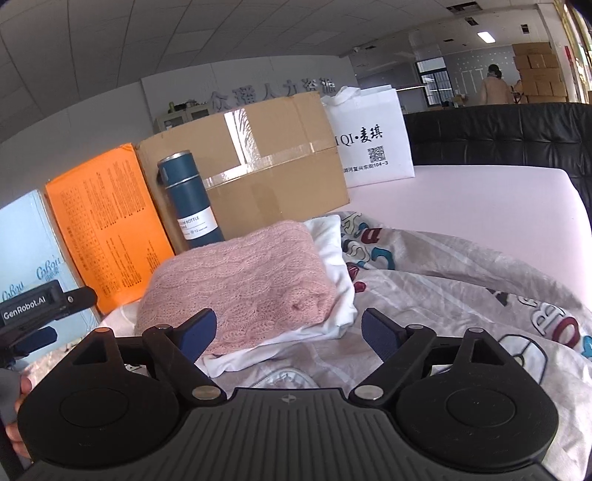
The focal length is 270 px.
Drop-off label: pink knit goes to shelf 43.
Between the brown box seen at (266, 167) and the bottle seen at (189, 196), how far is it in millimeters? 185
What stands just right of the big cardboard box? It is a white bag with black printing and a QR code.
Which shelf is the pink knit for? The pink knit goes to shelf 43.
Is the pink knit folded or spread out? Folded
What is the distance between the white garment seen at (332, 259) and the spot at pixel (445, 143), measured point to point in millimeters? 1580
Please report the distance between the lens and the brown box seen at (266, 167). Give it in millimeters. 543
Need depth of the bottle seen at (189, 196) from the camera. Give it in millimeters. 422
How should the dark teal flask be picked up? Grip it firmly around the body and keep it upright in case there is liquid inside.
